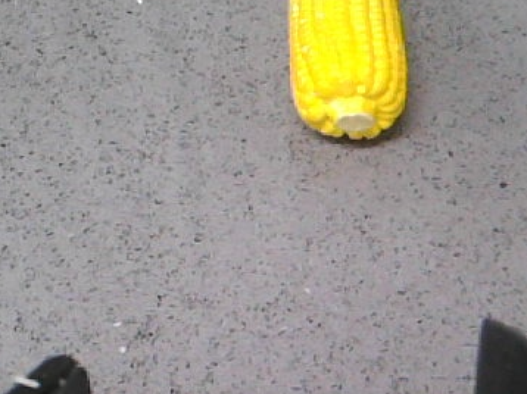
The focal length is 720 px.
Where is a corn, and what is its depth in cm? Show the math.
Pixel: (345, 22)
Opposite edges: (289, 5), (396, 1)
Span in the image = sqrt((396 - 289)^2 + (5 - 1)^2) = 107 px
Physical span: about 4.9 cm
Depth = focal length * physical span / span in the image = 720 * 4.9 / 107 = 33.0 cm
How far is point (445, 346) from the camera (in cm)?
28.6
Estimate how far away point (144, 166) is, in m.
0.327
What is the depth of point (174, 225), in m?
0.312
